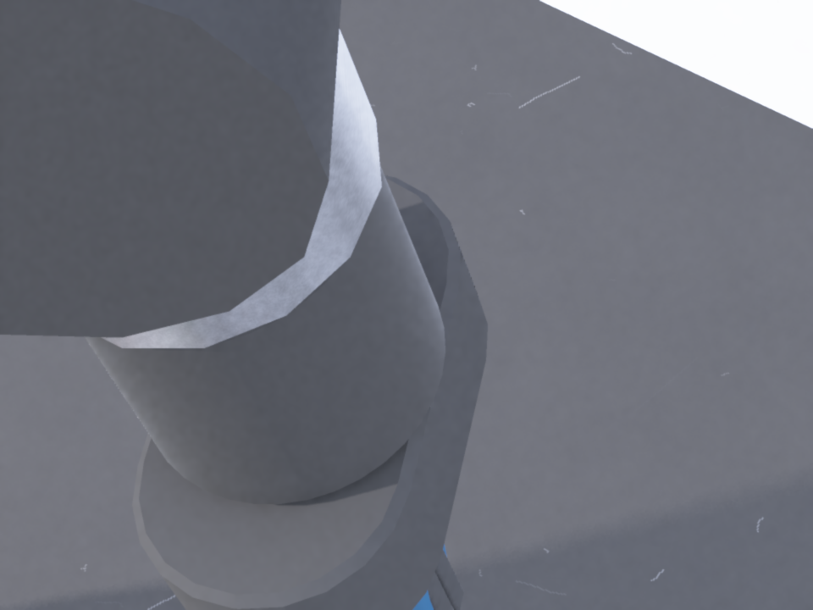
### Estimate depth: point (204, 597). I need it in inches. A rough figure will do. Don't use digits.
seventeen inches

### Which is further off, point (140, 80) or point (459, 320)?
point (459, 320)

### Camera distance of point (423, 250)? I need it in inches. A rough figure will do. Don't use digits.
eighteen inches

